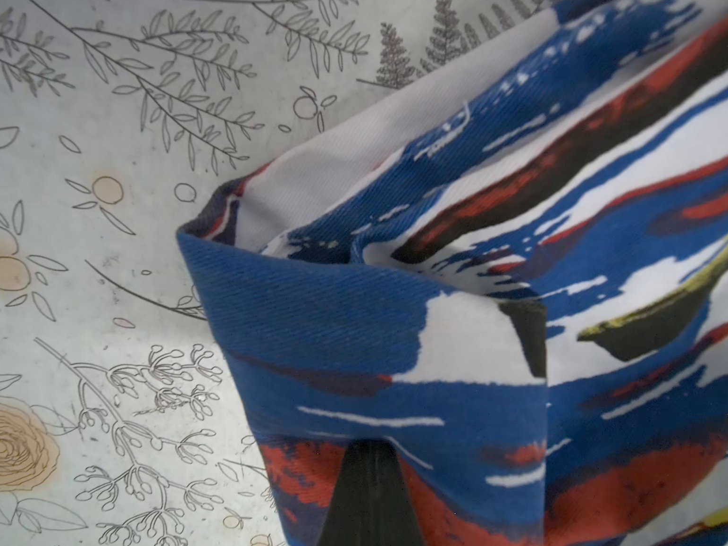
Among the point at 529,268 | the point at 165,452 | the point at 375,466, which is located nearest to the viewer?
the point at 375,466

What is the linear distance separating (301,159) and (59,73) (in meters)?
0.068

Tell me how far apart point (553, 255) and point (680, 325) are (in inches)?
2.45

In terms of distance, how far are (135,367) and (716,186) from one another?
0.197m

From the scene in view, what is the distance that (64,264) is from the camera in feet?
0.333

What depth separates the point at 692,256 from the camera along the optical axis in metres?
0.104

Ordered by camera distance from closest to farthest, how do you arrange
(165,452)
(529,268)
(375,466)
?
1. (375,466)
2. (529,268)
3. (165,452)

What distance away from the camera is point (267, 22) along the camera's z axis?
0.089 meters

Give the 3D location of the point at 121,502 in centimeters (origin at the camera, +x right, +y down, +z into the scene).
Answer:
(-9.9, 8.7, 12.9)

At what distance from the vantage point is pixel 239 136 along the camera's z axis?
0.097 metres

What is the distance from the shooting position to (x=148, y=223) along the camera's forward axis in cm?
10.1

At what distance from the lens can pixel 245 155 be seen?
0.322 ft

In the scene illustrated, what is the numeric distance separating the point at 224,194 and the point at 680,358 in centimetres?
17.6

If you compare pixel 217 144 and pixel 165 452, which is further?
pixel 165 452

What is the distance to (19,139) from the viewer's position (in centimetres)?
9.1

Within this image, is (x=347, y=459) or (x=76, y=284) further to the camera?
(x=76, y=284)

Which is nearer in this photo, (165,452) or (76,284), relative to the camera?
(76,284)

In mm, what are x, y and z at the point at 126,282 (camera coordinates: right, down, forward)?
(-78, 3, 105)

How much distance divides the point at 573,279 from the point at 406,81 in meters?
0.079

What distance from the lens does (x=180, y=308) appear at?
0.110 m

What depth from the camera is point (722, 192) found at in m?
0.097

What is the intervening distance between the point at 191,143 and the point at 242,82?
0.074ft

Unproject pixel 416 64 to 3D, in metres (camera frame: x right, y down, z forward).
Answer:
(0.016, -0.059, 0.096)
